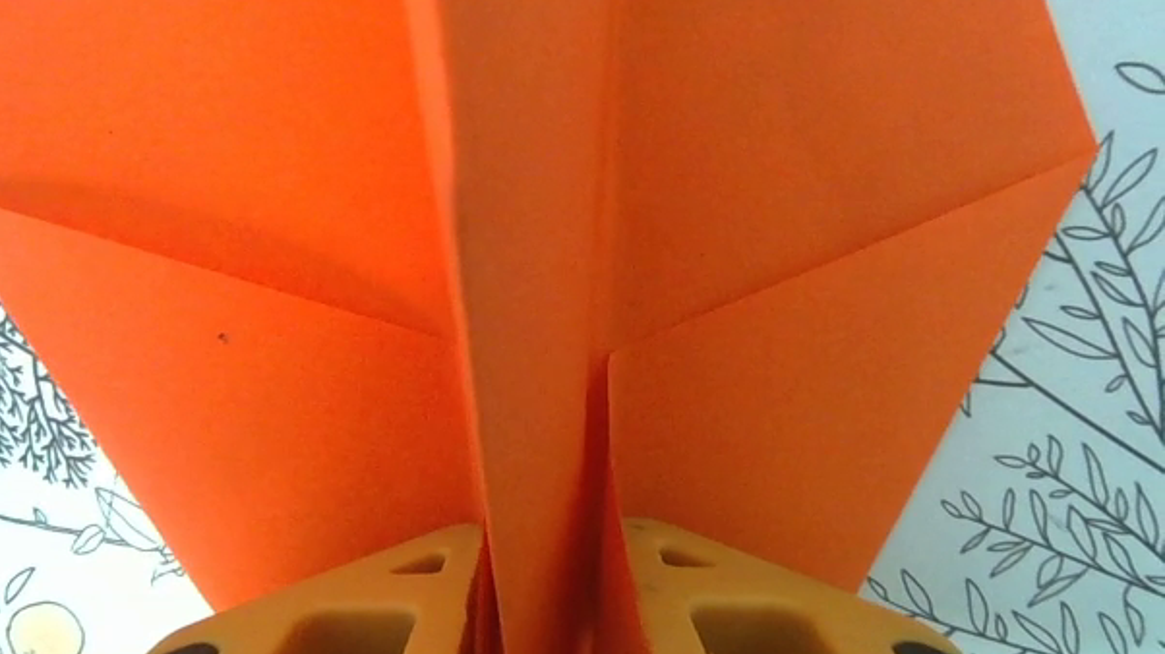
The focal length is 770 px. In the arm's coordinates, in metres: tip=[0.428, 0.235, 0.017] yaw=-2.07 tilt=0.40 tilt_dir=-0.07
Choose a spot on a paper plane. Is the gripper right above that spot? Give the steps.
Paper plane: at (275, 149)
Spot straight below the gripper: (552, 561)
Offset right in the picture ≈ -0.025 m
Offset up in the picture ≈ 0.049 m
Picture right, in the arm's axes = (cos(yaw), sin(yaw)) = (cos(-2.07), sin(-2.07)) = (-0.479, -0.878)
Picture up, in the arm's axes = (-sin(yaw), cos(yaw)) = (0.878, -0.479)
Move = offset right × picture right + offset up × picture up = -0.025 × (-0.479, -0.878) + 0.049 × (0.878, -0.479) = (0.055, -0.002) m
Target = tip + move = (0.428, 0.235) + (0.055, -0.002) = (0.483, 0.233) m
Length of the move = √(0.055² + (-0.002)²) = 0.055 m
Lined up (within 0.02 m)? 0.055 ≥ 0.02, so no
